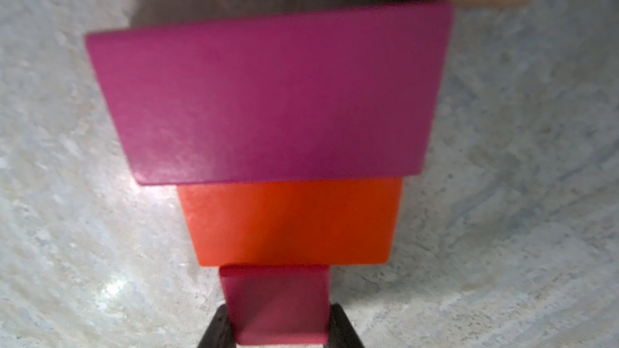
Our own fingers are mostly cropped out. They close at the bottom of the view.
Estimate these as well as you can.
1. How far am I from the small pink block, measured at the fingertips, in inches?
0.8
